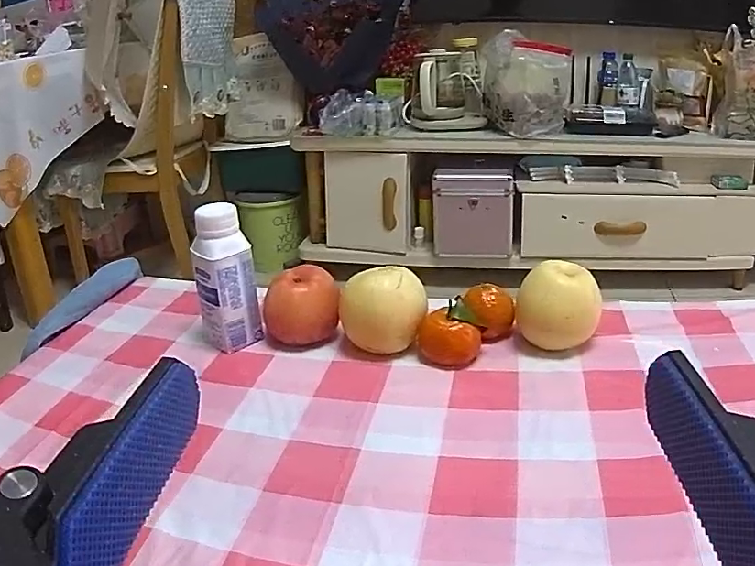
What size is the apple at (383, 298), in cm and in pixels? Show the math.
True span ≈ 7.8 cm
Opposite edges: (383, 266), (383, 354)
Apparent span = 354 − 266 = 88 px
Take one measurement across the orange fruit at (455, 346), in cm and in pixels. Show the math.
True span ≈ 5.5 cm
Opposite edges: (421, 323), (474, 359)
Apparent span = √((474 − 421)² + (359 − 323)²) = 64 px
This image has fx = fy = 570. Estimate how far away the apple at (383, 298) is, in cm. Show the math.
Distance = focal length × true span ÷ apparent span = 570 × 7.8 ÷ 88 = 50.5 cm
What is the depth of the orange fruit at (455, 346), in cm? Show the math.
Distance = focal length × true span ÷ apparent span = 570 × 5.5 ÷ 64 = 49.0 cm
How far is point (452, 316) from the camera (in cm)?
47.9
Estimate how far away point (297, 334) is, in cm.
50.0
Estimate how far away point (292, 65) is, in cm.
159.6
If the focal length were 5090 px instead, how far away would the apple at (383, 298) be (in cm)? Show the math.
Distance = focal length × true span ÷ apparent span = 5090 × 7.8 ÷ 88 = 451.2 cm
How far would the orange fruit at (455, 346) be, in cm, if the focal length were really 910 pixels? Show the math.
Distance = focal length × true span ÷ apparent span = 910 × 5.5 ÷ 64 = 78.2 cm
